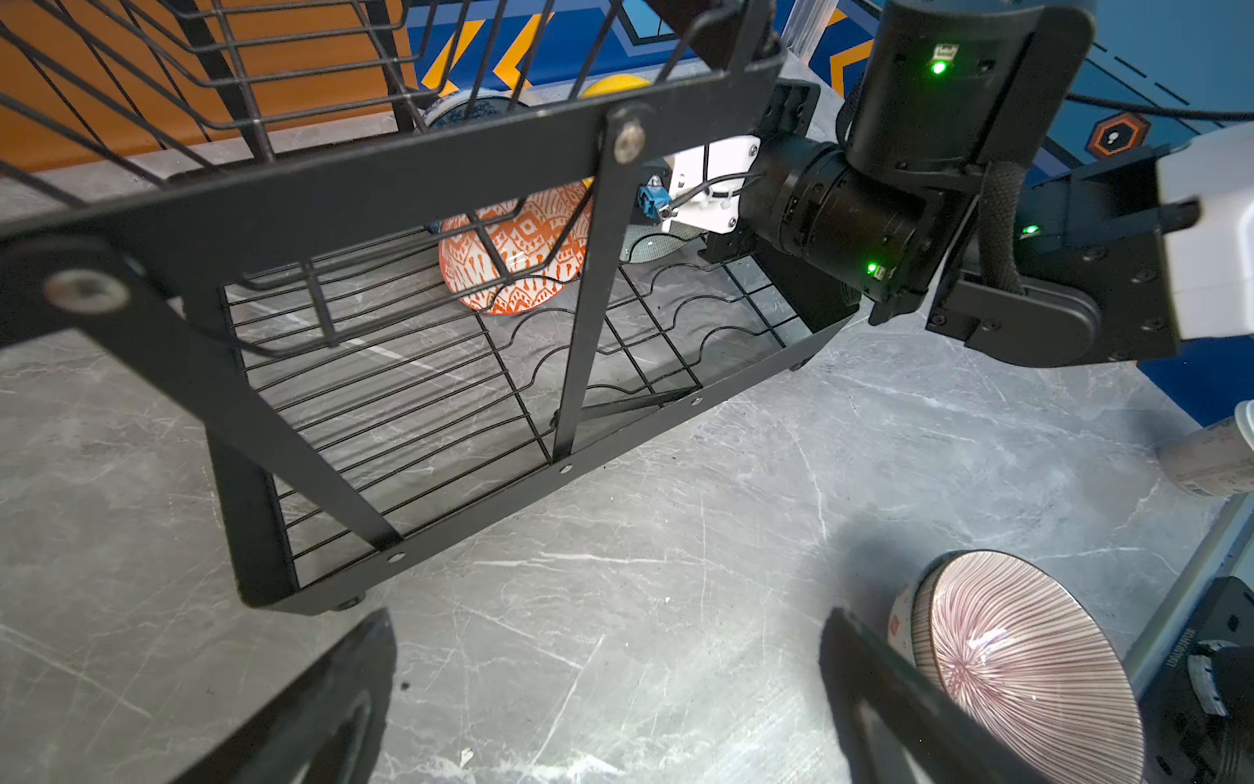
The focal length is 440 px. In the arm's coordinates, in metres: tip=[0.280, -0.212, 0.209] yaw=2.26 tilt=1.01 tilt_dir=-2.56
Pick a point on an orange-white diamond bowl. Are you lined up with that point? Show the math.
Orange-white diamond bowl: pixel (523, 251)
Spot straight below the gripper: (551, 654)
Offset right in the image: about -0.040 m
Offset up in the image: about 0.270 m
Image right, in the arm's axes = (cos(yaw), sin(yaw)) = (cos(2.26), sin(2.26)) = (-0.636, 0.772)
Image up, in the arm's axes = (-sin(yaw), cos(yaw)) = (-0.772, -0.636)
Move = offset right * image right + offset up * image up = -0.040 * (-0.636, 0.772) + 0.270 * (-0.772, -0.636) = (-0.183, -0.203) m
New position = tip + move = (0.280, -0.212) + (-0.183, -0.203) = (0.097, -0.415) m
Distance to move = sqrt((-0.183)^2 + (-0.203)^2) = 0.273 m
Lined up (within 0.02 m)? 0.273 >= 0.02, so no
